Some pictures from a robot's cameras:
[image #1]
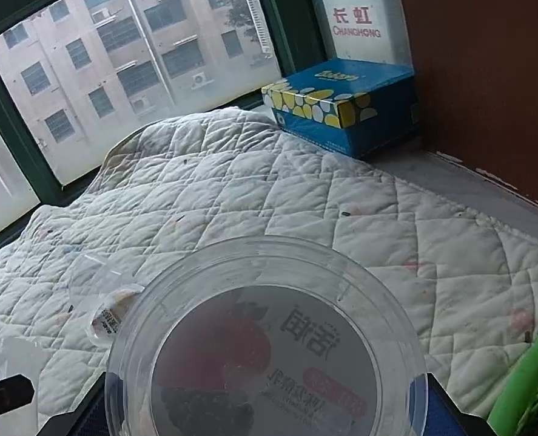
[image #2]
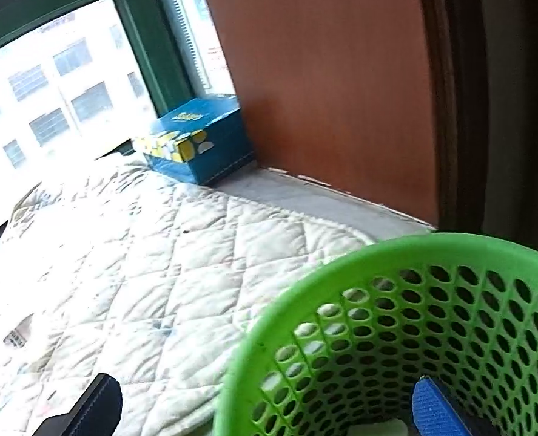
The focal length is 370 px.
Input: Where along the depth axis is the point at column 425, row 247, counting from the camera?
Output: 0.258 m
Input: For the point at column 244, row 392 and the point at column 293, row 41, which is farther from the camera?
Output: The point at column 293, row 41
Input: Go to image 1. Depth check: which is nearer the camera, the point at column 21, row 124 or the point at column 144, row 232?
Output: The point at column 144, row 232
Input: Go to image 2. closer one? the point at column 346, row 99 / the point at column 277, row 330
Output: The point at column 277, row 330
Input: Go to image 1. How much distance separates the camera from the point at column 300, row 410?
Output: 0.094 m
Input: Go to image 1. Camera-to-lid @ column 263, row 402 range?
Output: 0.095 m
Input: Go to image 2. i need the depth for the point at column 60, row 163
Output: 0.805 m
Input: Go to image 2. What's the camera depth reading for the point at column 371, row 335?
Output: 0.290 m
